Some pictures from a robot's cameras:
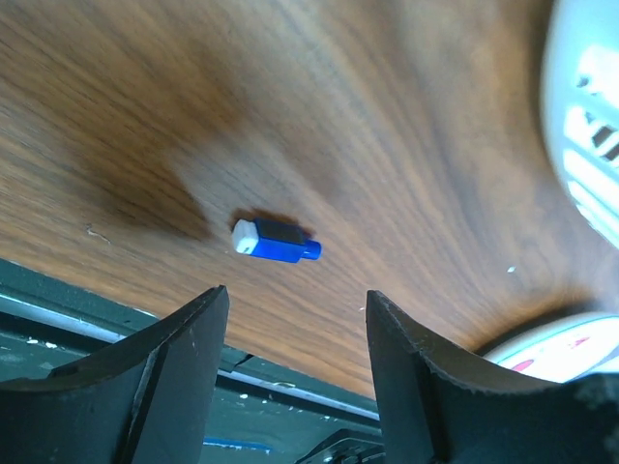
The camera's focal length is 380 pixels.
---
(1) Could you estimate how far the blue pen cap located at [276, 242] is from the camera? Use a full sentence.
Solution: Looking through the camera, the blue pen cap located at [276, 242] is about 15.6 cm away.
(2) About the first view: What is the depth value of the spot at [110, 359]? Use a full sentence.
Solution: The camera is separated from the spot at [110, 359] by 8.0 cm.
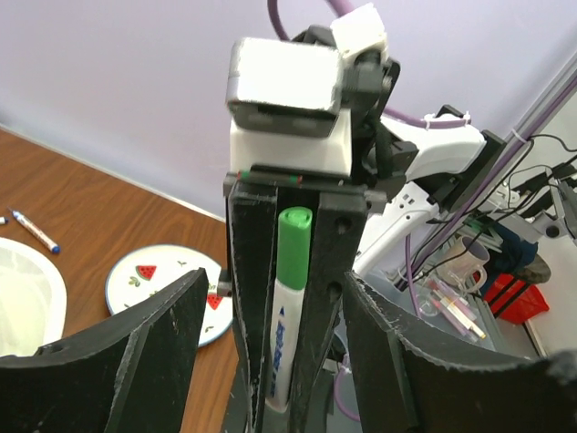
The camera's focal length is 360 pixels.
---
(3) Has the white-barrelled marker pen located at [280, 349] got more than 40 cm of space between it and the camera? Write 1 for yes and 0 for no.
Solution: 0
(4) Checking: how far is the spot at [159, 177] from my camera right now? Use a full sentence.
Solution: The distance between the camera and the spot at [159, 177] comes out to 83.0 cm.
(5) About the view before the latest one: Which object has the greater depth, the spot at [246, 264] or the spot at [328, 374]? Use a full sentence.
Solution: For the spot at [246, 264] versus the spot at [328, 374], the deeper object is the spot at [328, 374].
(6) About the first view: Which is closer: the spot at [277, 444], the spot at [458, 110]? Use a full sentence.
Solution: Comparing the spot at [277, 444] and the spot at [458, 110], the smaller distance from the camera belongs to the spot at [458, 110].
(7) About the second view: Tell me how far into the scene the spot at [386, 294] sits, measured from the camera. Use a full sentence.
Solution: The spot at [386, 294] appears at a camera distance of 81.5 cm.
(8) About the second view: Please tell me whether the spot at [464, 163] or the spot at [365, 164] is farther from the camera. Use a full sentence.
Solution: Checking the spot at [464, 163] against the spot at [365, 164], the farther from the camera turns out to be the spot at [464, 163].
